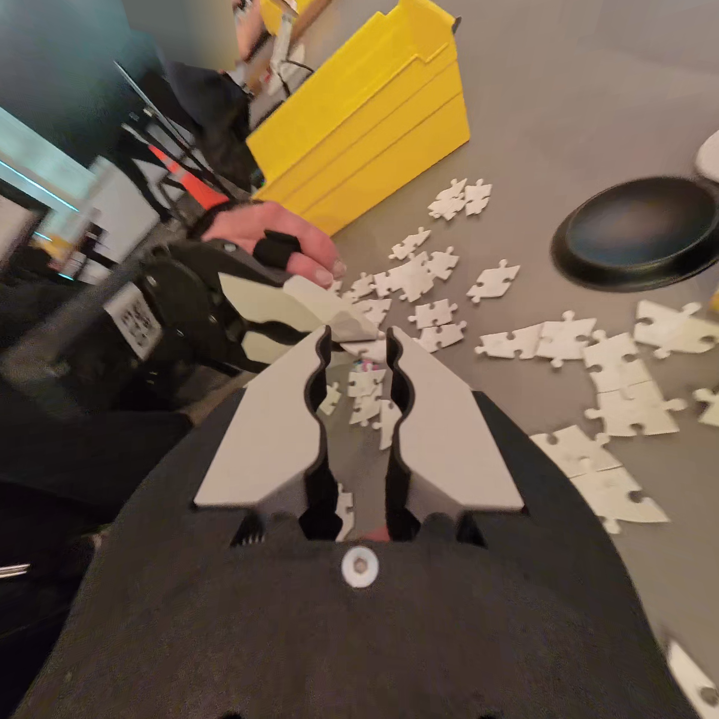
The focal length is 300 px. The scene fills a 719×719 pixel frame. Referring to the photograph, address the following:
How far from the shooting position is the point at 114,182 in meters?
3.288

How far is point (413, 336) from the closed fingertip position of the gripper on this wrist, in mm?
123

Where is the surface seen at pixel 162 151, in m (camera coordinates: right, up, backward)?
(-1.799, 1.901, -2.752)

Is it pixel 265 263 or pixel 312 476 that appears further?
pixel 265 263

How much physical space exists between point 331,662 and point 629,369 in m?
0.205

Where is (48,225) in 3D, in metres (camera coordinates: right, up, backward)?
(-3.621, 1.563, -3.512)

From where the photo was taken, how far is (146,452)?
30.8 centimetres

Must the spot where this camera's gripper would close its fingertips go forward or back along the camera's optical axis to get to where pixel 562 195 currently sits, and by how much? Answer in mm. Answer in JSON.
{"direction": "forward", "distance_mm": 90}

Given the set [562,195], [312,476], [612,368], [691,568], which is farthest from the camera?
[562,195]

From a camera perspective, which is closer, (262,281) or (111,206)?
(262,281)

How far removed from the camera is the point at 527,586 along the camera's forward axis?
0.048 meters

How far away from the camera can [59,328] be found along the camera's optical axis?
5.89 inches

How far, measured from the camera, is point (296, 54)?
3.552 ft

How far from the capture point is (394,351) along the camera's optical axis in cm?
12.5

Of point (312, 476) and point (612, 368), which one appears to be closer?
point (312, 476)

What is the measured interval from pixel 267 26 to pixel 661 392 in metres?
1.828

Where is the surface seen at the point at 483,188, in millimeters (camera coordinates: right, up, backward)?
(119, 164, -290)

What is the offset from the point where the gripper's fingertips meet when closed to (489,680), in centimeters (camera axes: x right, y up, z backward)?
(1.6, -5.6, 11.4)

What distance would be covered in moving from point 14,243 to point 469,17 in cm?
84.0

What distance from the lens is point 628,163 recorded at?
224mm

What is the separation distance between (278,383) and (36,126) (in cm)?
390.9

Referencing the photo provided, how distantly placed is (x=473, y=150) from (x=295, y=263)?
27.8 cm

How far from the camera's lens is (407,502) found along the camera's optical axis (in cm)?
7.5

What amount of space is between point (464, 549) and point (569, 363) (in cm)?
18.1

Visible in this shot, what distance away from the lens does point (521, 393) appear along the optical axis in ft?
0.647

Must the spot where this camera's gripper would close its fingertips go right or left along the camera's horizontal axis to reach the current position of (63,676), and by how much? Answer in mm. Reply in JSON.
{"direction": "left", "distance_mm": 41}

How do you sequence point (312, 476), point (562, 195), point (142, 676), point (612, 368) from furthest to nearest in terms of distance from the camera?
point (562, 195) → point (612, 368) → point (312, 476) → point (142, 676)
